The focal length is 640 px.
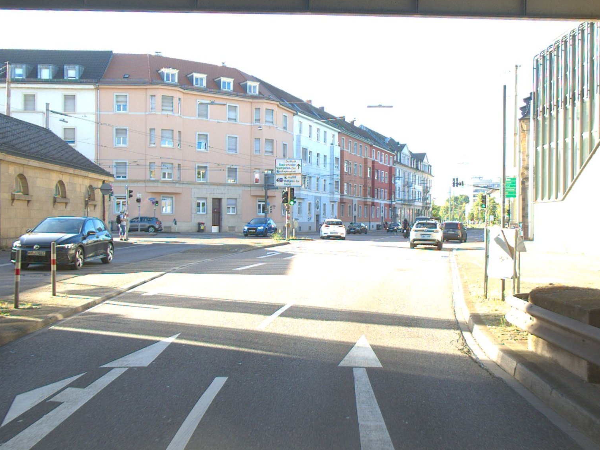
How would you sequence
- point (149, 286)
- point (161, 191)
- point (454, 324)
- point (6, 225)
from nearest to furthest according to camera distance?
point (454, 324)
point (149, 286)
point (6, 225)
point (161, 191)

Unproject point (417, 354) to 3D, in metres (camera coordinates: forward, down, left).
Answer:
(7.19, 1.40, -1.34)

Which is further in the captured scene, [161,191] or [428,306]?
[161,191]

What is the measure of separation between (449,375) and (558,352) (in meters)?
1.15

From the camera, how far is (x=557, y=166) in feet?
99.8

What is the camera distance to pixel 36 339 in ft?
27.4

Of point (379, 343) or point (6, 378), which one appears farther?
point (379, 343)

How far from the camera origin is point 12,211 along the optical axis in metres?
26.0

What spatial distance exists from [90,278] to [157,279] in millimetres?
1608

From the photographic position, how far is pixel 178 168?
6895 cm

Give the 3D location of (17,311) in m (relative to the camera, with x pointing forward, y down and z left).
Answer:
(10.38, 1.31, 4.49)

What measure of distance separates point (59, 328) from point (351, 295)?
18.1ft

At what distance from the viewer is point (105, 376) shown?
246 inches

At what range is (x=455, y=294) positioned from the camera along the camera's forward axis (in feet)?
43.9

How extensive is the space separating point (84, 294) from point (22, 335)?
4.08 m

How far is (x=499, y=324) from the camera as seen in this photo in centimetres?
845

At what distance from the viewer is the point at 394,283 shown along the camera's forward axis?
1526cm

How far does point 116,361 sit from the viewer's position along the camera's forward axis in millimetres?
6896

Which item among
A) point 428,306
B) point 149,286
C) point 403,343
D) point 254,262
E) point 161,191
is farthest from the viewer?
point 161,191

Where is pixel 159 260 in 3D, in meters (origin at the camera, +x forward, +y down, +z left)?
(22.08, 1.15, 4.80)

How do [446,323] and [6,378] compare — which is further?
[446,323]

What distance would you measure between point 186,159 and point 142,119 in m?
6.15

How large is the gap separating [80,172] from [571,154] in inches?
942
